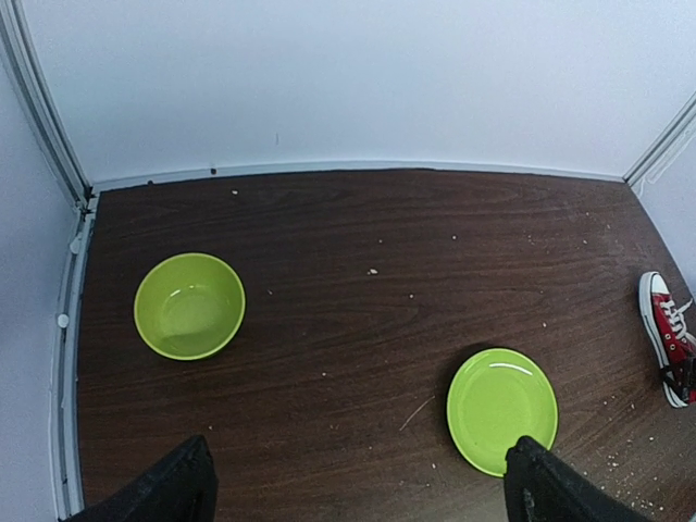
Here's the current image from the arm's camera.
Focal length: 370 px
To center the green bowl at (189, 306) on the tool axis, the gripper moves 7 inches to the left and 4 inches down.
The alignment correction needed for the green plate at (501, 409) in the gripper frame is 6 inches to the right and 8 inches down.
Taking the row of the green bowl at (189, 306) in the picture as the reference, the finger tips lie below it.
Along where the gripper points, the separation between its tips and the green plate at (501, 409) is 9 inches.
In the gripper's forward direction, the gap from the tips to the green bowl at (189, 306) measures 10 inches.
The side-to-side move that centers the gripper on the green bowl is 7 inches to the left.
